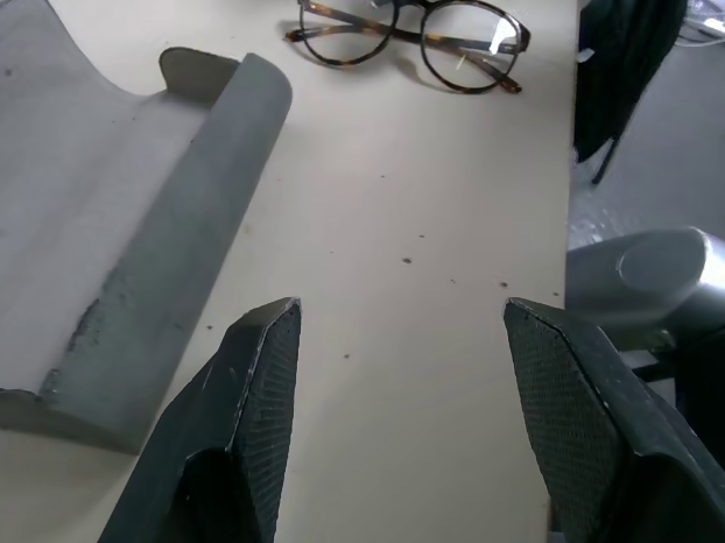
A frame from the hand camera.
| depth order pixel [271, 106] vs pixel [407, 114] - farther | Pixel [407, 114] |
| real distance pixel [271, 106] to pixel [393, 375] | 11.4cm |
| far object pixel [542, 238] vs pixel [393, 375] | Pixel [542, 238] |
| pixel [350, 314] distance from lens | 15.5cm |
